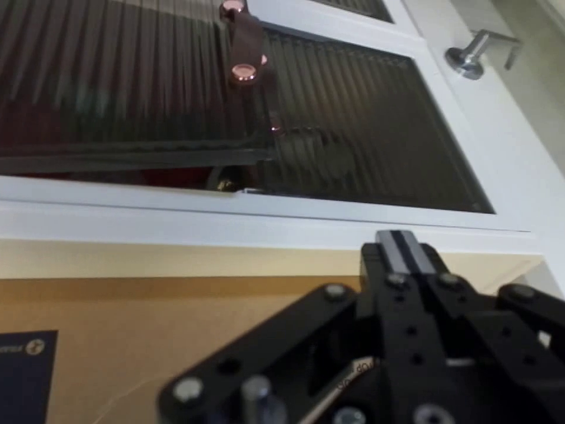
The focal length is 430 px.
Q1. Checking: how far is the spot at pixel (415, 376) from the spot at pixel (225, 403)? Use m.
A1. 0.037

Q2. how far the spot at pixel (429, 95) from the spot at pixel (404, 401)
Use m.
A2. 0.428

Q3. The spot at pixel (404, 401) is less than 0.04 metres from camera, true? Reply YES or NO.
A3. NO

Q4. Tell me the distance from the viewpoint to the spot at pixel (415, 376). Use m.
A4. 0.081

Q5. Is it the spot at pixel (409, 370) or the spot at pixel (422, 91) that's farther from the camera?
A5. spot at pixel (422, 91)

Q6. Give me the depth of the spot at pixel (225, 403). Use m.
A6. 0.083

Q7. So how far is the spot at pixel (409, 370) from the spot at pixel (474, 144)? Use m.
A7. 0.381

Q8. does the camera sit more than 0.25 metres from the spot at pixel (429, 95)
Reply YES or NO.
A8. YES

